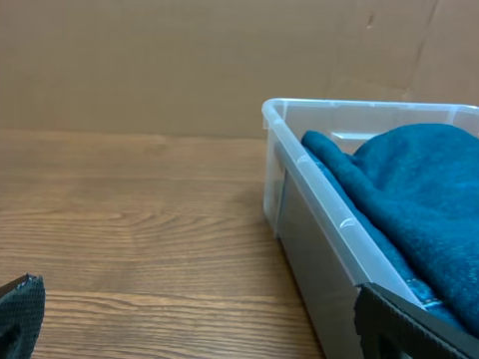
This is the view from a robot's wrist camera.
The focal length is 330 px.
Aligning the TCP with the blue cloth @ (427, 179) requires a shift to the right.
